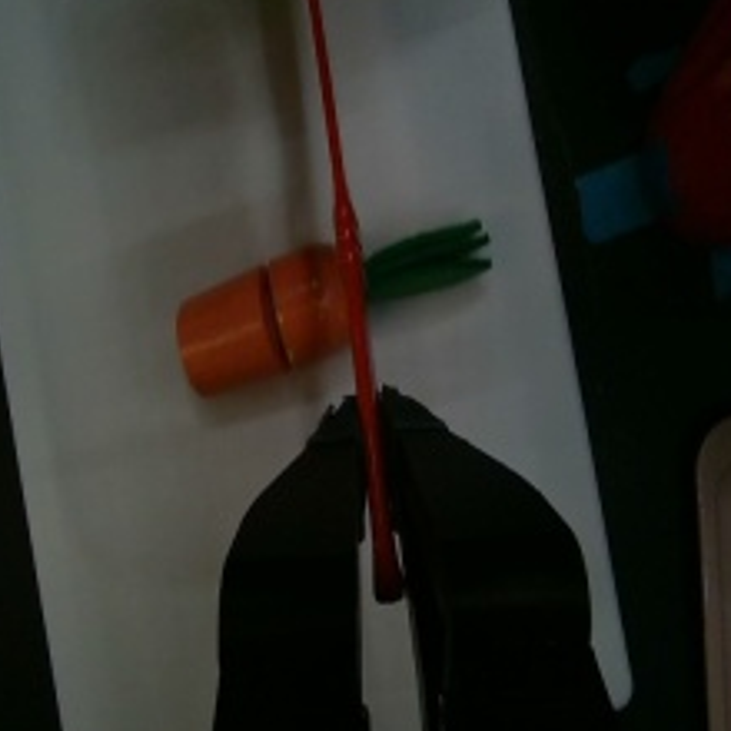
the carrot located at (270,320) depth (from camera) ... 212 millimeters
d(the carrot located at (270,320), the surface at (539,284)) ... 121 millimeters
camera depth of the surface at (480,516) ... 81 millimeters
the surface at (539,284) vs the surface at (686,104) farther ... the surface at (539,284)
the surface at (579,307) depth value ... 239 millimeters
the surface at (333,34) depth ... 245 millimeters
